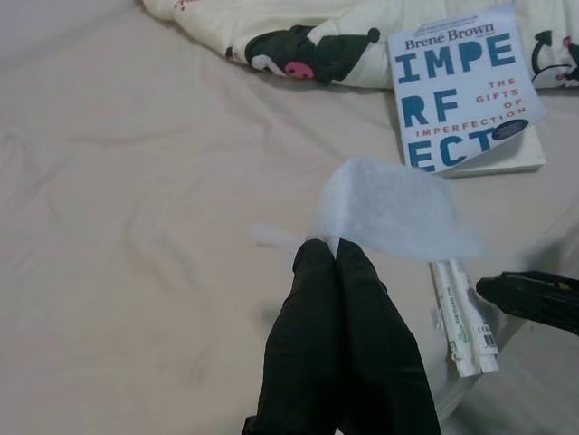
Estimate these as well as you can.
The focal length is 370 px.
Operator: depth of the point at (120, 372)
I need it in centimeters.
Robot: 31.5
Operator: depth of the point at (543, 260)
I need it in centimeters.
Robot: 34.2
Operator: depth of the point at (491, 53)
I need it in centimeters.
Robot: 42.0
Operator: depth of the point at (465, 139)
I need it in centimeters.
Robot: 39.5
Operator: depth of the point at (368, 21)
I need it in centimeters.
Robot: 46.2
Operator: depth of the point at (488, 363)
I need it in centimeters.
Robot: 28.4
